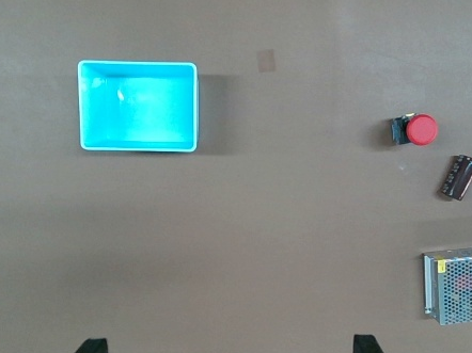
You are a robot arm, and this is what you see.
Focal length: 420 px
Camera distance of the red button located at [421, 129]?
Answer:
0.509m
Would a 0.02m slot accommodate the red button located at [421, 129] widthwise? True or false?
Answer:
false
